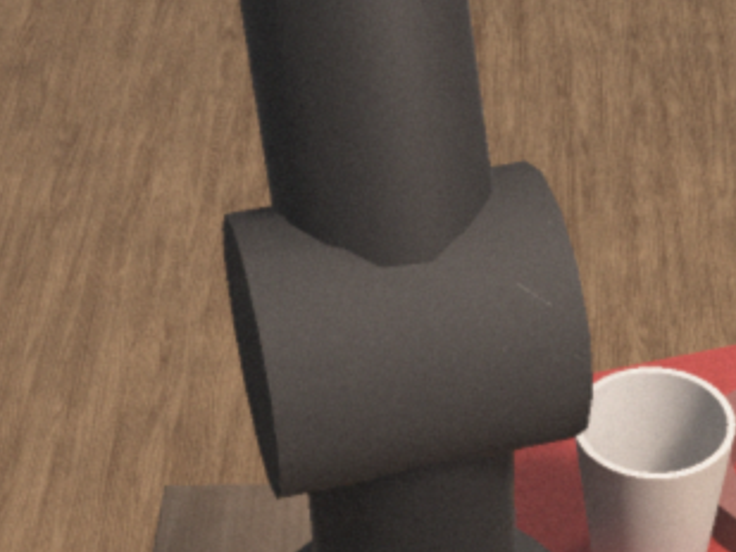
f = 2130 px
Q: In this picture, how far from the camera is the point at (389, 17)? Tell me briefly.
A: 0.73 m or so.
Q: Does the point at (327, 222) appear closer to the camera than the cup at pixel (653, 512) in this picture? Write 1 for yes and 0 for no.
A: 1
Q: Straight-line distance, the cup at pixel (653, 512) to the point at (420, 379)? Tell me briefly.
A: About 0.19 m apart.
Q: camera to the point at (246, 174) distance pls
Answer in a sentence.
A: That's 2.57 m.
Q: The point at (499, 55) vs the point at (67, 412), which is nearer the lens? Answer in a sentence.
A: The point at (67, 412) is closer.
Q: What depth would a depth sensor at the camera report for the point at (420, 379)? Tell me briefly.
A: About 0.75 m.
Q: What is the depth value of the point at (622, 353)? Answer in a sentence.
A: Its depth is about 2.28 m.
